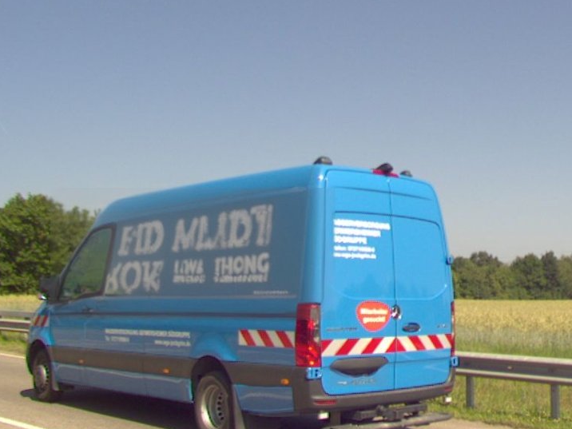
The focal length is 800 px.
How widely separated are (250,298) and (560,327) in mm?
3560

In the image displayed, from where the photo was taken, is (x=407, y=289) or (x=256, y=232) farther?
(x=256, y=232)

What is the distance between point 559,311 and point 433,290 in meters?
2.81

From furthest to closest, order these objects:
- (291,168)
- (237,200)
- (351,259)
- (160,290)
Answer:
(160,290) > (237,200) > (291,168) > (351,259)

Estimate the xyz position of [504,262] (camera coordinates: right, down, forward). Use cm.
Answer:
(200, 42, 716)

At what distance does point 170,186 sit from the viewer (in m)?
8.94

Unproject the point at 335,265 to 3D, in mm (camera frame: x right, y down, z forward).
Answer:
(398, 403, 6528)

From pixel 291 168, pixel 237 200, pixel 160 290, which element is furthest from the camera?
pixel 160 290

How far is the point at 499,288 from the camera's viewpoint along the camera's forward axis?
7.29 m

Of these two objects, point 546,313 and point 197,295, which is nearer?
point 197,295

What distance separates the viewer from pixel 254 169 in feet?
25.2

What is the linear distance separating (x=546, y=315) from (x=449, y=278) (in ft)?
8.52

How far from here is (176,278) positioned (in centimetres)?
852

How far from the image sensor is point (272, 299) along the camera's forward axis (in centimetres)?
776

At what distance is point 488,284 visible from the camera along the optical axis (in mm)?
7079

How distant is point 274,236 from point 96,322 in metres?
3.70

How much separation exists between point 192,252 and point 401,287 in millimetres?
2629

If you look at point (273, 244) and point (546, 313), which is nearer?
point (273, 244)

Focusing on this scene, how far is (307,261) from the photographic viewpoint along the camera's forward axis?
680 centimetres

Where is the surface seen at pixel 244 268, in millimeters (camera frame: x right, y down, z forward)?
(-361, 481, 7519)

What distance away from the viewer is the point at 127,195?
9.72 metres

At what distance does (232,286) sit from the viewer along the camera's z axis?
760 centimetres

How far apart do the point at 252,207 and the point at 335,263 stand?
137cm
